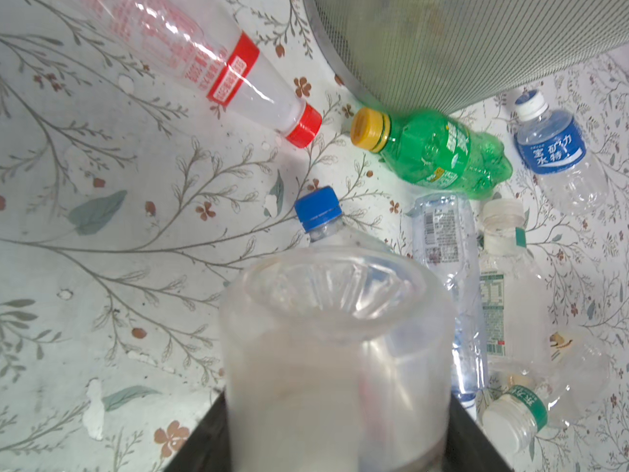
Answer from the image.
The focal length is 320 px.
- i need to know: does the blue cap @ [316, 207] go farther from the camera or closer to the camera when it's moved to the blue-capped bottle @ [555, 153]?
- Farther.
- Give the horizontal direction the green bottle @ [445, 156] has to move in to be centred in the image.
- Left.
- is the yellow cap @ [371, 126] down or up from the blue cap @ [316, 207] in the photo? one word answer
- Up.
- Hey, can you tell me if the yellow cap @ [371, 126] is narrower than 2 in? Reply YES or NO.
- YES.
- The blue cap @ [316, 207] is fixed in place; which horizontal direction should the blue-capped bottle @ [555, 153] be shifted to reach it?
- Left.
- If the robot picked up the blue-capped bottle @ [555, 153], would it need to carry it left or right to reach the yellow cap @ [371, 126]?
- Left.
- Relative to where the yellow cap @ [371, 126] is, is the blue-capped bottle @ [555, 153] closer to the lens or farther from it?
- Farther.
